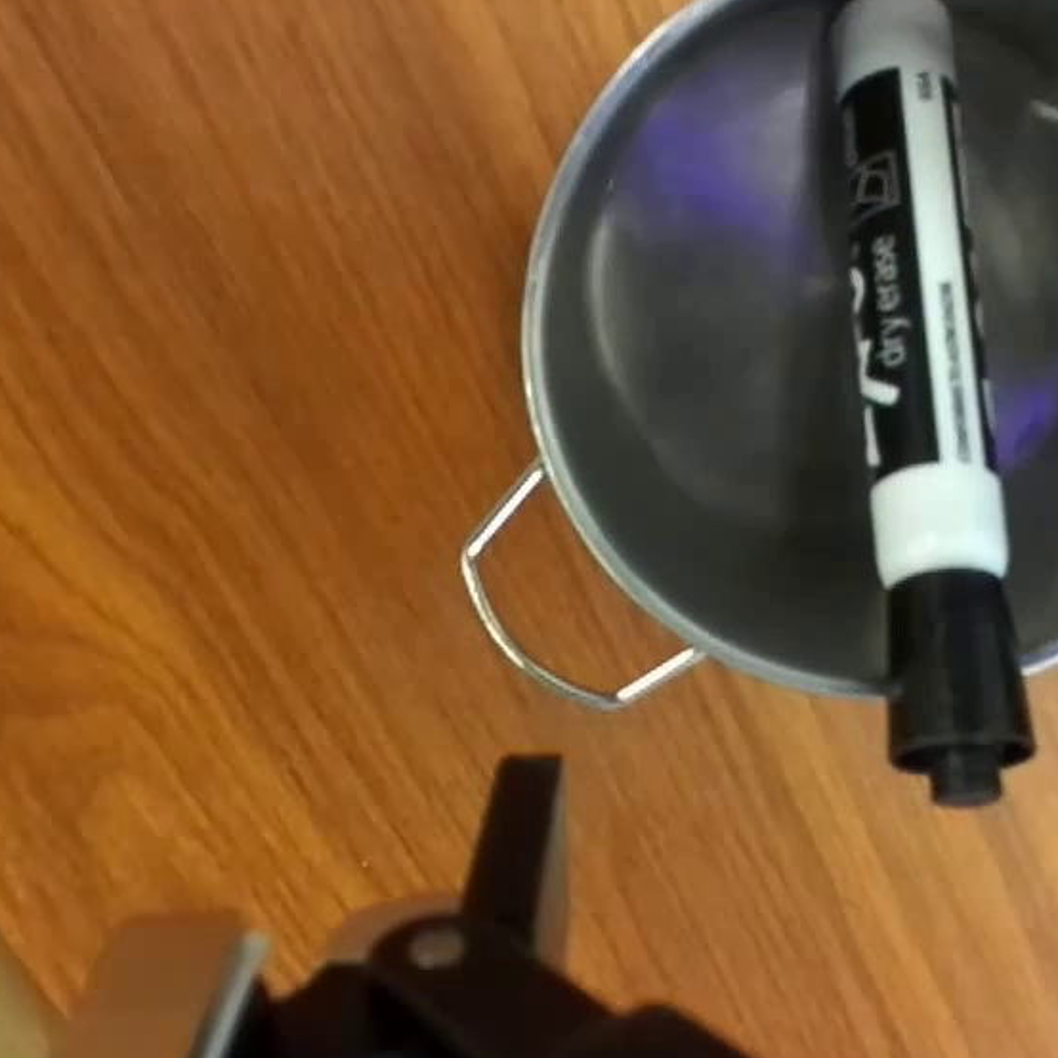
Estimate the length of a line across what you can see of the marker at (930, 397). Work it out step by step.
True span ~ 1.6 cm
Edges: (863, 403), (983, 393)
Span in the image = sqrt((983 - 863)**2 + (403 - 393)**2) = 120 px
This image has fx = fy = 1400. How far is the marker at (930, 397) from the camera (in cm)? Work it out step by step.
Depth = focal length * true span / span in the image = 1400 * 1.6 / 120 = 18.7 cm
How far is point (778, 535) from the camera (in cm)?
24.8
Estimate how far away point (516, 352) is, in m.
0.244
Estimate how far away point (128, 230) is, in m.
0.237
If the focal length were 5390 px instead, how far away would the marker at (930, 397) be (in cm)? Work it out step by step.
Depth = focal length * true span / span in the image = 5390 * 1.6 / 120 = 71.9 cm
